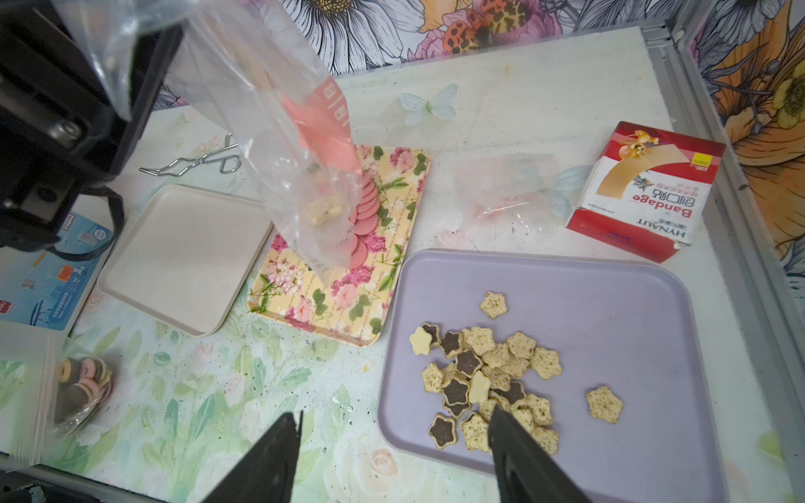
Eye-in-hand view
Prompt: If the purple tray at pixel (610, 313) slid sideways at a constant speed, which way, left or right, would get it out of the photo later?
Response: Left.

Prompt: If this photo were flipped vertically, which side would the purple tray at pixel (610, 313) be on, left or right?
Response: Right.

